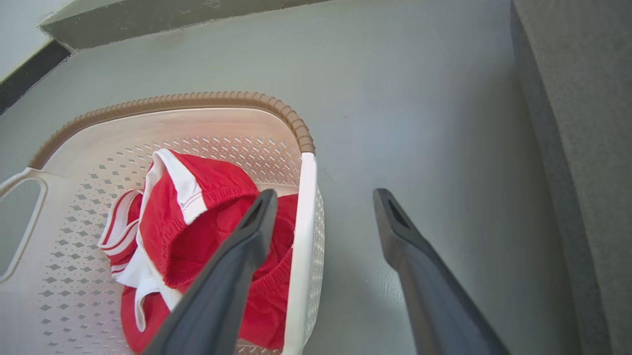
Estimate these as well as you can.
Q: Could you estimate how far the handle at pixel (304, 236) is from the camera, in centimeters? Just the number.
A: 12.7
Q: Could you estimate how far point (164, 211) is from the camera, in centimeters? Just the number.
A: 20.0
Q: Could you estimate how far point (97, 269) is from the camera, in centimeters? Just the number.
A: 26.7
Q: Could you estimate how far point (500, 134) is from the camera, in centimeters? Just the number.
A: 26.9
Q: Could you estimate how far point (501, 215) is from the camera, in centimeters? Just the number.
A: 23.8
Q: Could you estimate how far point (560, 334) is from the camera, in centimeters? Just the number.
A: 19.1
